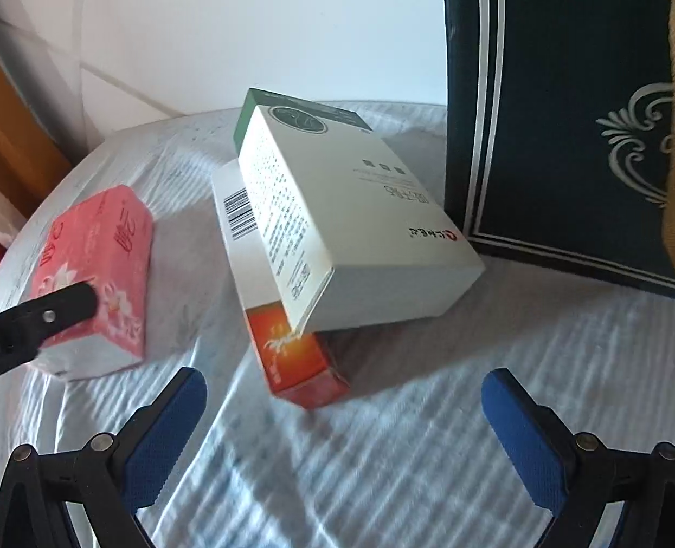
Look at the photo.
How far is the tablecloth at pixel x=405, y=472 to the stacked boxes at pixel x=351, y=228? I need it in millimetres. 96 mm.
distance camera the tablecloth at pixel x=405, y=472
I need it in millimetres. 113 mm.
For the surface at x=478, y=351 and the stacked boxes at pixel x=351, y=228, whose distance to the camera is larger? The surface at x=478, y=351.
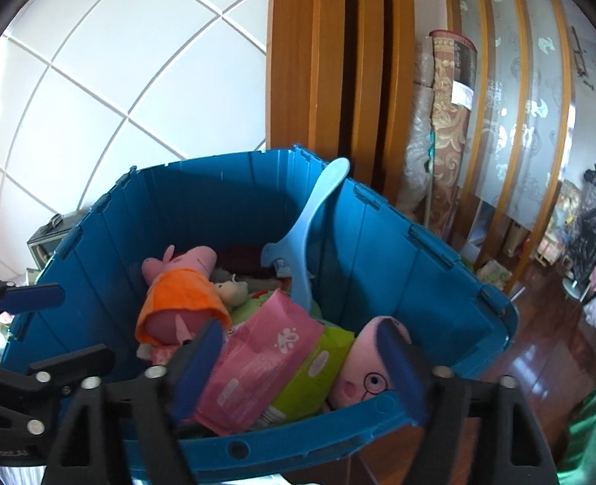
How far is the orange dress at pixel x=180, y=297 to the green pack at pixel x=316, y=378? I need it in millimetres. 185 mm.
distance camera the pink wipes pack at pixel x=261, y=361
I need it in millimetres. 213 mm.
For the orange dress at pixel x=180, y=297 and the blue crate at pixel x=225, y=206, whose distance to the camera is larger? The blue crate.
